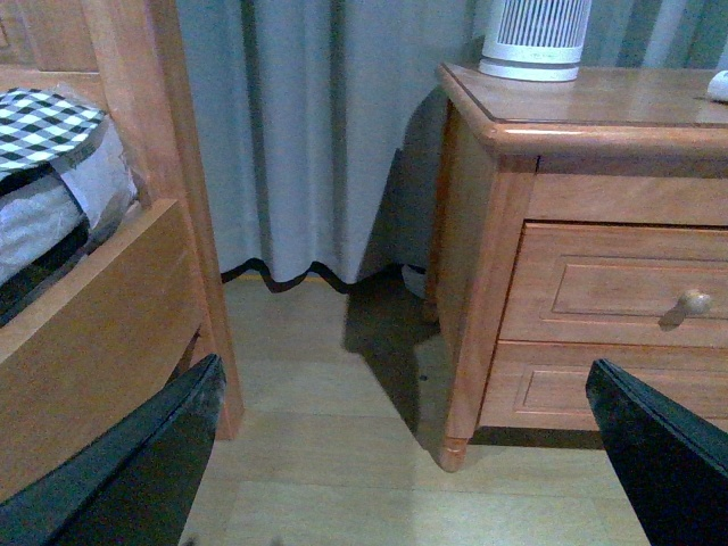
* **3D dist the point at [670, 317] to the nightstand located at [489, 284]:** 20 centimetres
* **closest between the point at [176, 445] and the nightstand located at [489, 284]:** the point at [176, 445]
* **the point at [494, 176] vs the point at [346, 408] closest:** the point at [494, 176]
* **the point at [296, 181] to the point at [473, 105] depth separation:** 49 centimetres
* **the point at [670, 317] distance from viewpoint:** 47 centimetres
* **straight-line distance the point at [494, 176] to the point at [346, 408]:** 47 centimetres
